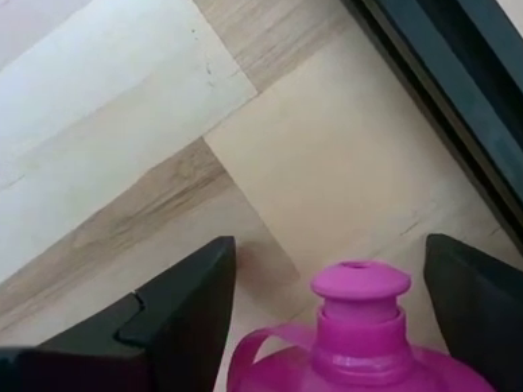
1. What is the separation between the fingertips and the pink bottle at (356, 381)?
4.6cm
